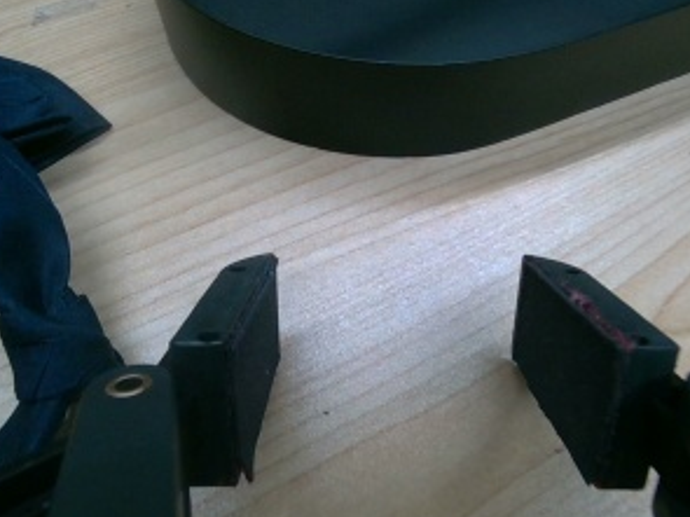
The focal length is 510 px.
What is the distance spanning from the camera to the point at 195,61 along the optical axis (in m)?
0.143

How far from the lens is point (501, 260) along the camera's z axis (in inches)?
4.80

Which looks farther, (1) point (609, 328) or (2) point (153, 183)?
(2) point (153, 183)

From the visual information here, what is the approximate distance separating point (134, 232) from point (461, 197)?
0.273 ft

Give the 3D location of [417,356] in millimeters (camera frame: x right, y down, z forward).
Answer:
(16, 21, 109)

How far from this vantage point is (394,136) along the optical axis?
13.2 centimetres

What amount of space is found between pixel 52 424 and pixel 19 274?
29 millimetres

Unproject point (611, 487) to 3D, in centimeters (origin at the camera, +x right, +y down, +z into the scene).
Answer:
(3.8, 3.2, 7.0)

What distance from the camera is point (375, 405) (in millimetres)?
103

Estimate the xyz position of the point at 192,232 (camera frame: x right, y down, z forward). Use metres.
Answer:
(-0.037, -0.006, 0.126)

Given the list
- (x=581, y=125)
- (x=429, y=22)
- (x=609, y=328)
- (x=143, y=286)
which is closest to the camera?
(x=609, y=328)

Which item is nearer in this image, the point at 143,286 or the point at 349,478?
the point at 349,478

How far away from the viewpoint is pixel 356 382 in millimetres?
106

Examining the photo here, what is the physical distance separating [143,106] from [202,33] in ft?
0.108

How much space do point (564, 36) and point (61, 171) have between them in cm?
15.8

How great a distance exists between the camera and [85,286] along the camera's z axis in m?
0.117

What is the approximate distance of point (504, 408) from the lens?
103 mm

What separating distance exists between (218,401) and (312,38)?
0.132 meters

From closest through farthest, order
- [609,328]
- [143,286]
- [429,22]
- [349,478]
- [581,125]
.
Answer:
[609,328]
[349,478]
[143,286]
[581,125]
[429,22]

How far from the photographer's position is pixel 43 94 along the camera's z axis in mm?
137

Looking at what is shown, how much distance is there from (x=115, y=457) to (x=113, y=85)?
13.3 cm

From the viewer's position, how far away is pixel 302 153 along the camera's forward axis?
0.140 m

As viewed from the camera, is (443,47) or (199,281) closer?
(199,281)
